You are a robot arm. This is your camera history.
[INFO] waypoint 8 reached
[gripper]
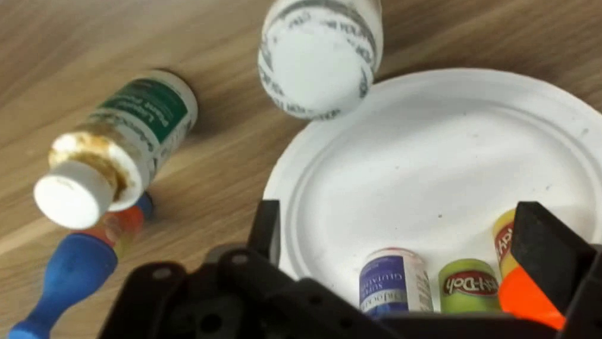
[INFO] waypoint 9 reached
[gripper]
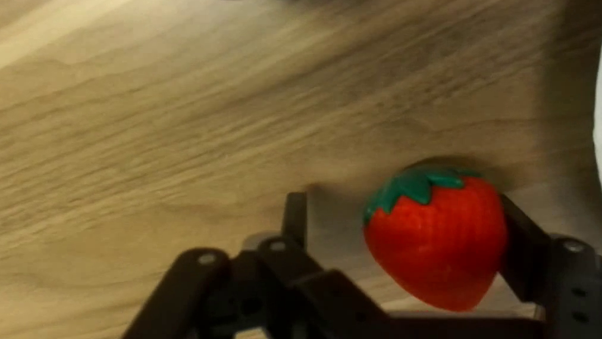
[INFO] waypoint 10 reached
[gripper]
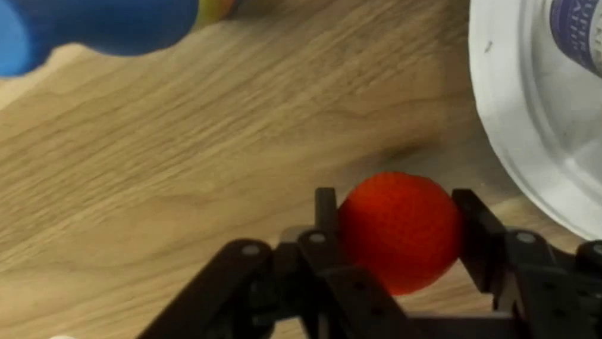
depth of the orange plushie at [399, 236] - 139 mm
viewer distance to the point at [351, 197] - 156 mm
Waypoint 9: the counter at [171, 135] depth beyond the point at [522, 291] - 42 mm
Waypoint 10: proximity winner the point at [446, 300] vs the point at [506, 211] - The point at [506, 211]
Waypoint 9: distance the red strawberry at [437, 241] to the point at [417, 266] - 10 mm
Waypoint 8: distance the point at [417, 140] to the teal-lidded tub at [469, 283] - 99 mm
